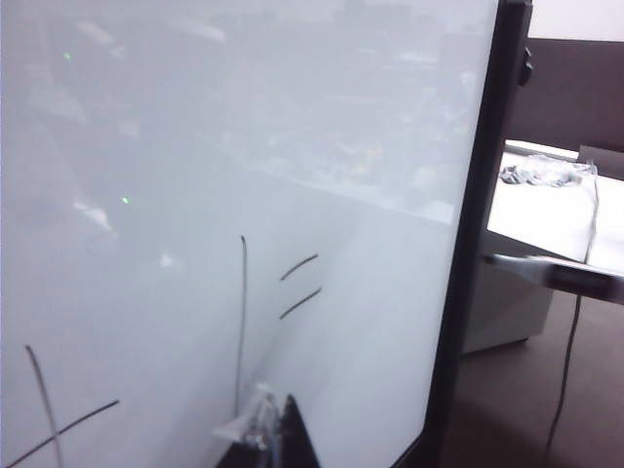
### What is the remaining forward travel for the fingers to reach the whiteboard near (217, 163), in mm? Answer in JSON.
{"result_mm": 129}

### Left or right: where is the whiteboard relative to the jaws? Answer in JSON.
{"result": "left"}

